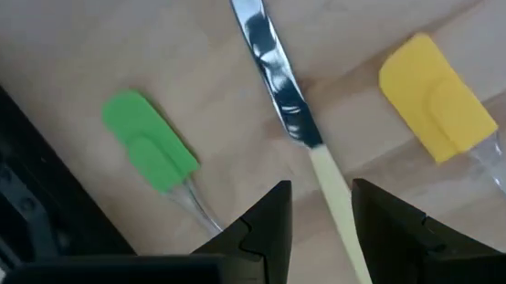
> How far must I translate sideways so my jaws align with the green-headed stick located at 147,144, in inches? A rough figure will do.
4 inches to the left
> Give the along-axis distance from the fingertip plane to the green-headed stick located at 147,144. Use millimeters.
~72 millimeters
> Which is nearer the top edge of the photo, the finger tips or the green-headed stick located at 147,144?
the green-headed stick located at 147,144
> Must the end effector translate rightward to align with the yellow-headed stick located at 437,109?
yes
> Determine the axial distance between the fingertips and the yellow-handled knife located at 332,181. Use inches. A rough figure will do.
~2 inches
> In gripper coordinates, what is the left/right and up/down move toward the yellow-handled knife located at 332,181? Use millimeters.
12 millimeters to the right and 24 millimeters down
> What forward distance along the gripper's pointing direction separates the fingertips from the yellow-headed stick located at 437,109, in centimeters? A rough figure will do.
~4 centimeters
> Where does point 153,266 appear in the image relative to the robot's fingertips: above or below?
below
